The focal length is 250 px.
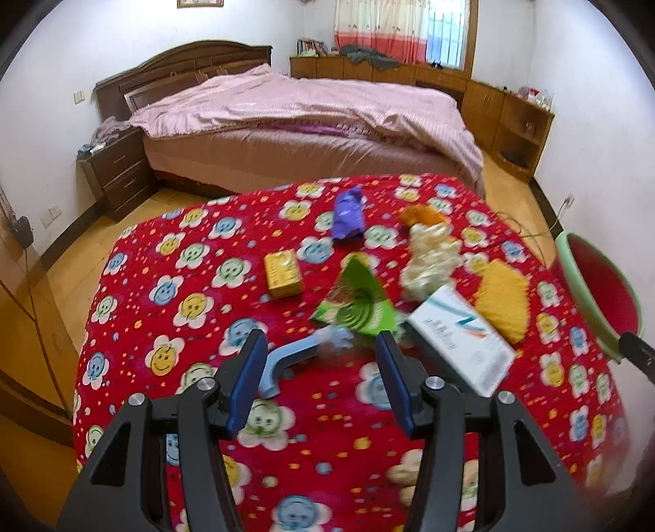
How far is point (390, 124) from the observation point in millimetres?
723

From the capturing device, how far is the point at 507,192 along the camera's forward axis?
5.131 feet

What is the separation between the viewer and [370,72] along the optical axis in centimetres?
230.2

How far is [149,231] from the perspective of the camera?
0.912 feet

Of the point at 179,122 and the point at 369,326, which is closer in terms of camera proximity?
the point at 369,326

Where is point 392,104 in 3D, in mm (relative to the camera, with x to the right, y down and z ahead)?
(340, -839, 1034)

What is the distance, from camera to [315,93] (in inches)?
48.99

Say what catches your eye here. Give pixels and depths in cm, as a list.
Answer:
- red flower-print cloth (328,450): 13.2 cm

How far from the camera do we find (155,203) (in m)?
1.333

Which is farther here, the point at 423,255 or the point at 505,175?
the point at 505,175

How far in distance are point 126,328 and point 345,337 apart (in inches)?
8.11

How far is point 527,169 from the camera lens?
67.60 inches

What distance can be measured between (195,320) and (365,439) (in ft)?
0.539

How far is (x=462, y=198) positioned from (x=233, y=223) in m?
0.334

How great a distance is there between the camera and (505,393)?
63mm

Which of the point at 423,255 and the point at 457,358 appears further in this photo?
the point at 423,255

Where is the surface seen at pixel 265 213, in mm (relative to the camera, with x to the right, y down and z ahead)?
(-72, -70, 295)

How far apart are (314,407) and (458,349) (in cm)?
10.8
